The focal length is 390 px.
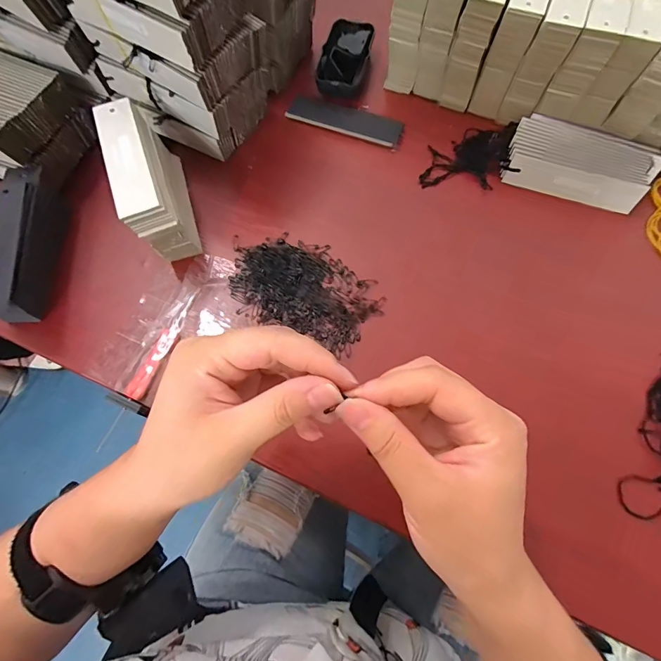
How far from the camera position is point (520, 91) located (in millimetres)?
403

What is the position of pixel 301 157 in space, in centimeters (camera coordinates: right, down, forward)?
(-3.2, -18.9, 42.7)

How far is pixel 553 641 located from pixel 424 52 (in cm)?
49.7

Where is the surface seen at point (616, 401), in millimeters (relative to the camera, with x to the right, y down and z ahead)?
(240, 60, 330)

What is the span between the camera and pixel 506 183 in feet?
1.330

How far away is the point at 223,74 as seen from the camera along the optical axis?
34.4 centimetres

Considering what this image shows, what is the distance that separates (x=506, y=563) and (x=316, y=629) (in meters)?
0.213

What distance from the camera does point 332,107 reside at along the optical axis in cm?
44.6

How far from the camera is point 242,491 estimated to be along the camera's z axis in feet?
1.649

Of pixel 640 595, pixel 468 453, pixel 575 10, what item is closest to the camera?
pixel 468 453

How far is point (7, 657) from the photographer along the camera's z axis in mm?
247

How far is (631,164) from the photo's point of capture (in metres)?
0.384

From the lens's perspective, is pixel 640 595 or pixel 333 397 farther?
pixel 640 595

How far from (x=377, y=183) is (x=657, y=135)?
29.5cm

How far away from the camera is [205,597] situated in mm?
441

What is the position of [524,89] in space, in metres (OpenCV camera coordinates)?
(0.198, -0.245, 0.400)

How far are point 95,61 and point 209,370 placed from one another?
0.372 m

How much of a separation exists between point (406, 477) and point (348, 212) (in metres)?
0.293

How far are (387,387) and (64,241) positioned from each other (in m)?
0.390

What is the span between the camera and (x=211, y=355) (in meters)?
0.179

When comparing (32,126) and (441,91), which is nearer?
(32,126)

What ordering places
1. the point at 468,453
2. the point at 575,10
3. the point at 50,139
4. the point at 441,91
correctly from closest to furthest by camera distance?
1. the point at 468,453
2. the point at 575,10
3. the point at 50,139
4. the point at 441,91

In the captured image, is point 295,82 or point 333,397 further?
point 295,82
